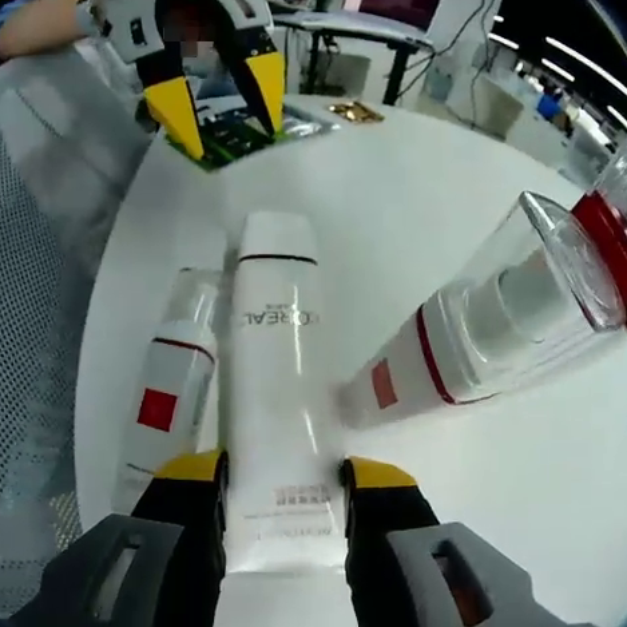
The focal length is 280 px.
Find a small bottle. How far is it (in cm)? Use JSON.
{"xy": [285, 500], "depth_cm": 9.5}
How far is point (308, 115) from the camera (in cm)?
26.7
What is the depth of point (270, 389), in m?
0.112
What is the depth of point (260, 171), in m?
0.209
